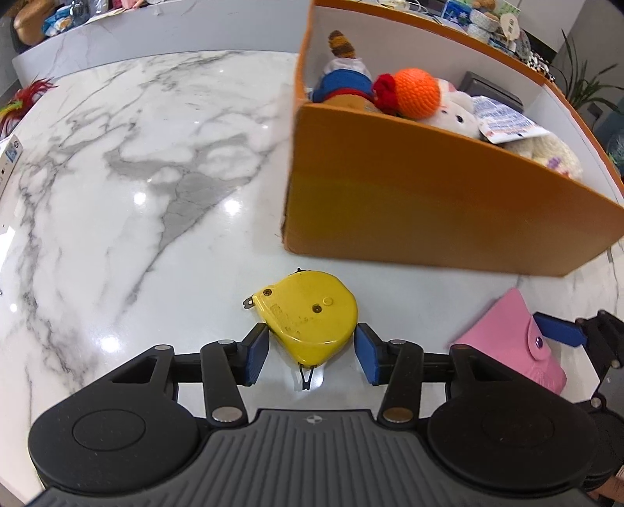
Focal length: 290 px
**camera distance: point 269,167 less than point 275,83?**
yes

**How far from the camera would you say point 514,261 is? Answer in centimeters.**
18 centimeters

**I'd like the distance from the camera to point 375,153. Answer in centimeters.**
11 centimeters

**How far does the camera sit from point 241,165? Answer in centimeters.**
22 centimeters

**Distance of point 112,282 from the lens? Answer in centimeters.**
17 centimeters

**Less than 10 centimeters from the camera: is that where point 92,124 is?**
no

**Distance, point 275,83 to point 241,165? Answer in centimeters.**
14 centimeters

